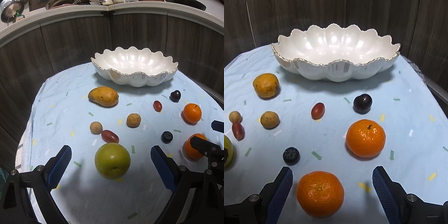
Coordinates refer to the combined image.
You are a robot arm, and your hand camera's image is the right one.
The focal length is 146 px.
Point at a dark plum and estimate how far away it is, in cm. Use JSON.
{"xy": [362, 103], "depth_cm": 20.4}
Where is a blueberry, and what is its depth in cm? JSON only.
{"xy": [290, 155], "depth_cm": 16.2}
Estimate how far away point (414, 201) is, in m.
0.064
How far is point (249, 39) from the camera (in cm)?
42.6
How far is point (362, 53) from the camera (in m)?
0.343
